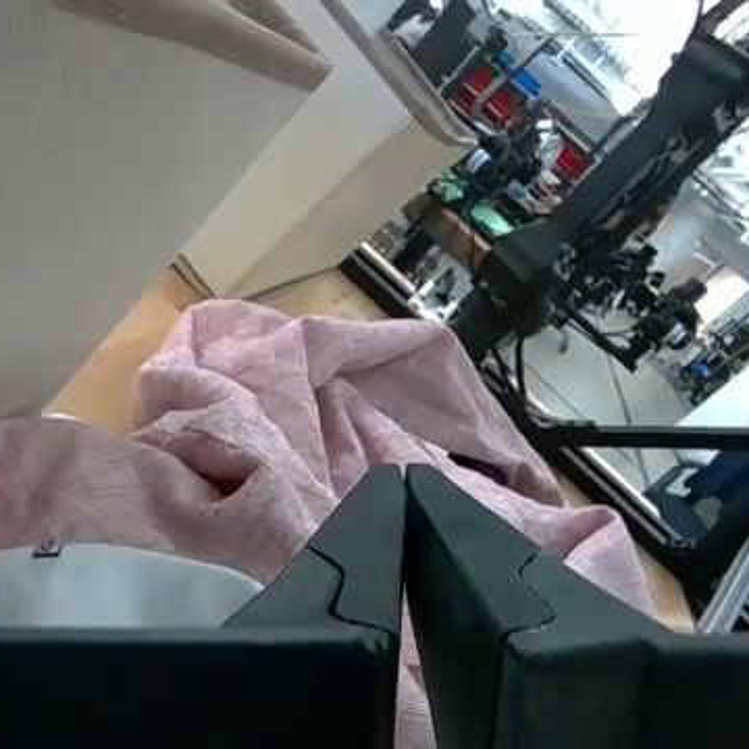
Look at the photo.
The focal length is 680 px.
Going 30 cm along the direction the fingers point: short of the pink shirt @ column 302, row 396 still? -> no
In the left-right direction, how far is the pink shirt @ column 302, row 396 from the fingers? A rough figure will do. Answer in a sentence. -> Centering the tool tip on the pink shirt @ column 302, row 396 calls for a sideways translation of 3 cm to the left.
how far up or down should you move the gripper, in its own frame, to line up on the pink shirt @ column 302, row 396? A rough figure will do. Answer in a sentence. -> For the arm to point straight at the pink shirt @ column 302, row 396, its up/down shift in the gripper frame is 6 cm down.
